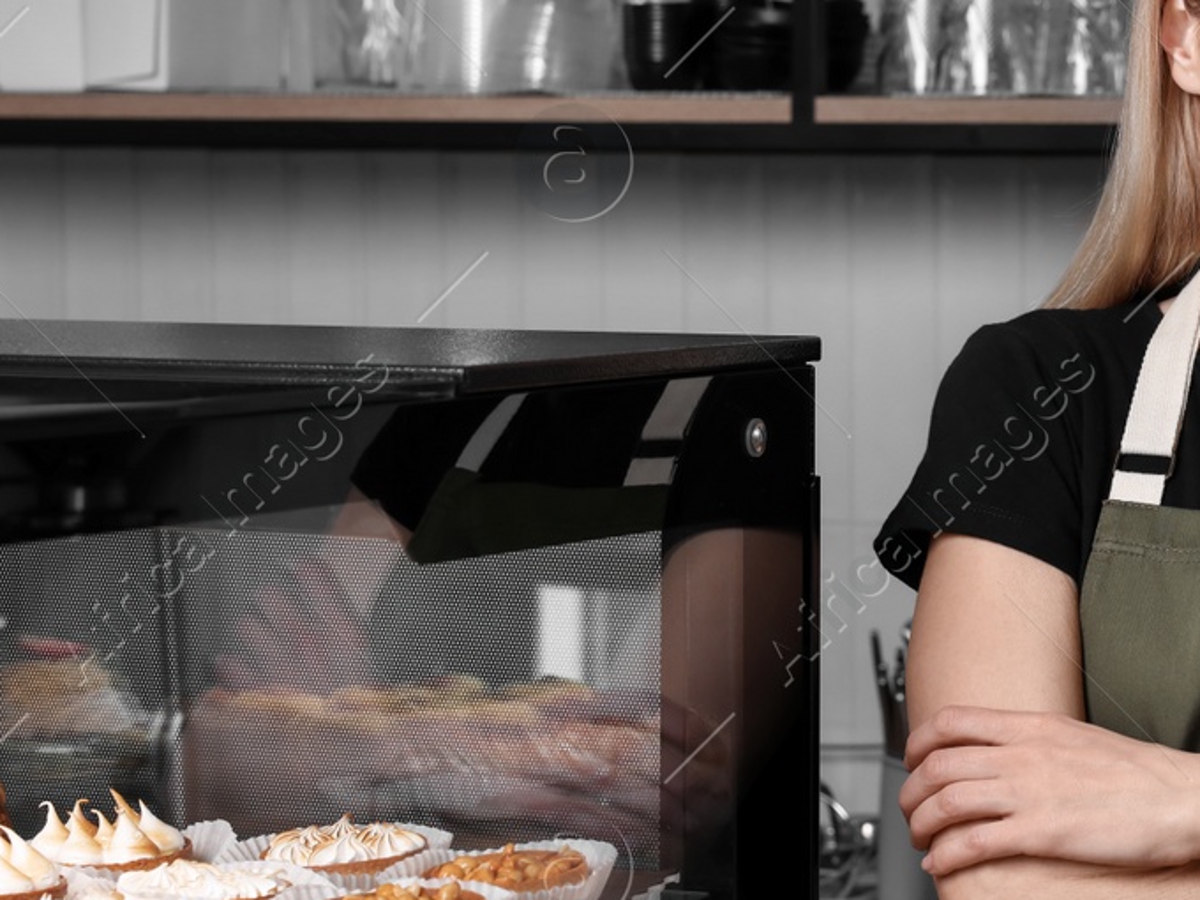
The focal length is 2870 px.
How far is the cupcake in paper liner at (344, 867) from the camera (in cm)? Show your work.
Endpoints: (235, 852), (450, 844)
Real span ≈ 8.8 cm
Span in the image = √((450 − 235)² + (852 − 844)²) = 215 px
Distance = focal length × real span ÷ span in the image = 2870 × 8.8 ÷ 215 = 117.5 cm
